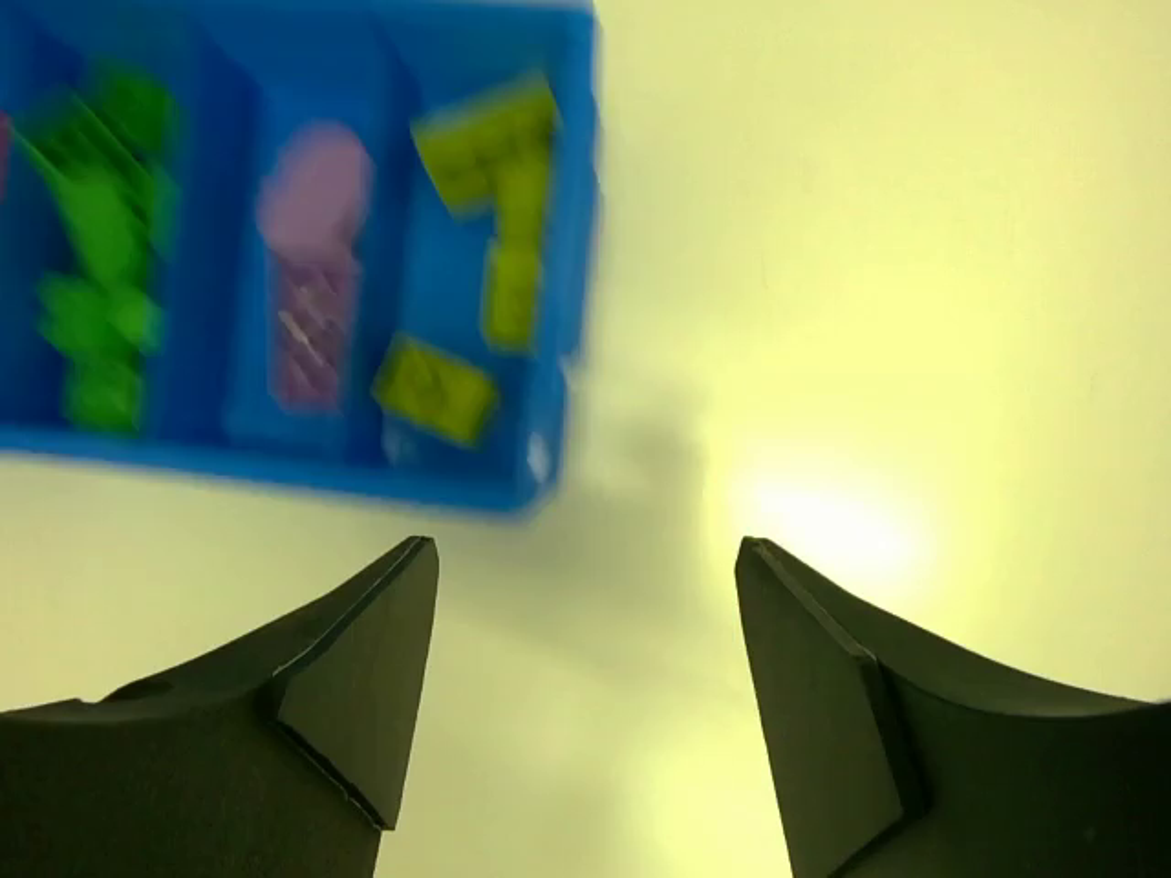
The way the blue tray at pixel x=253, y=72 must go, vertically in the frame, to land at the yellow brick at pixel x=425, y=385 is down.
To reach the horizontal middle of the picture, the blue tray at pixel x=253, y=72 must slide right.
